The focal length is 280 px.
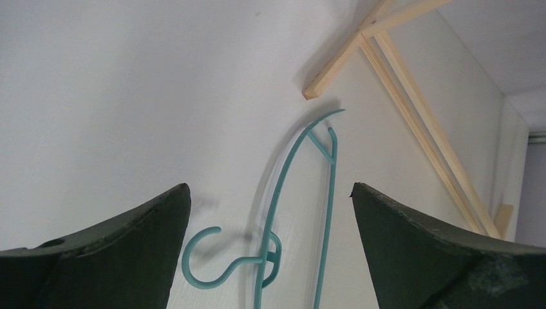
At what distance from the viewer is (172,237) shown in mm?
123

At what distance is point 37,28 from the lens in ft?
0.69

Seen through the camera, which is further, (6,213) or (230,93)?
(230,93)

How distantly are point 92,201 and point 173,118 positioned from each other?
3.91 inches

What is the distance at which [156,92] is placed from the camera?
0.841ft

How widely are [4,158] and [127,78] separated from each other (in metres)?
0.11

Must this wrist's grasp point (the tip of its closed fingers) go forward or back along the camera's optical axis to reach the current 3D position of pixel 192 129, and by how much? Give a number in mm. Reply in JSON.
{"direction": "forward", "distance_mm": 124}

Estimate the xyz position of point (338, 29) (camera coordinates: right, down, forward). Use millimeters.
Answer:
(89, -174, 381)

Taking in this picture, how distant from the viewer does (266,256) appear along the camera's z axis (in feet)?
1.00

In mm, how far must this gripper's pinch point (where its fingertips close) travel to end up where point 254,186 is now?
163

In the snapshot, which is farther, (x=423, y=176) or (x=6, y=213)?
(x=423, y=176)

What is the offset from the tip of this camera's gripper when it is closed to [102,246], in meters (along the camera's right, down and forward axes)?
(-0.044, 0.007, -0.076)

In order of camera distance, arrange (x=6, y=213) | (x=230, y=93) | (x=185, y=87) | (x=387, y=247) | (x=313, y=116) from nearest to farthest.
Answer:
(x=387, y=247) < (x=6, y=213) < (x=185, y=87) < (x=230, y=93) < (x=313, y=116)

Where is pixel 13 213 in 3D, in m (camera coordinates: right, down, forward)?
(-0.193, 0.043, 0.203)

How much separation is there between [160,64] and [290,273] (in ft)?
0.90

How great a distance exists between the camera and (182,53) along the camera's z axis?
0.27 meters

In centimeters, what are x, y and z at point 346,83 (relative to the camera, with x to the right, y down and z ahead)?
(10.1, -10.2, 38.9)

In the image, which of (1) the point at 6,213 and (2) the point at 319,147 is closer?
(1) the point at 6,213

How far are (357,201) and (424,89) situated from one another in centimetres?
44.6

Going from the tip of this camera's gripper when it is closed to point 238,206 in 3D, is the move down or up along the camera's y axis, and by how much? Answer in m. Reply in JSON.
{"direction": "down", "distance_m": 0.037}

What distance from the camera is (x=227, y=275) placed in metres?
0.28

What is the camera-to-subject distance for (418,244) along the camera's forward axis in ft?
0.27

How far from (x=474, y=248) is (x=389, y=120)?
1.345ft

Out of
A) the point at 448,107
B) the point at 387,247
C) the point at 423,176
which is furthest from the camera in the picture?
the point at 448,107

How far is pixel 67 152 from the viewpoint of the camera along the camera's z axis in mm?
220

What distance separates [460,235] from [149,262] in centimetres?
10.2

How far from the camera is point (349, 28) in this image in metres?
0.39
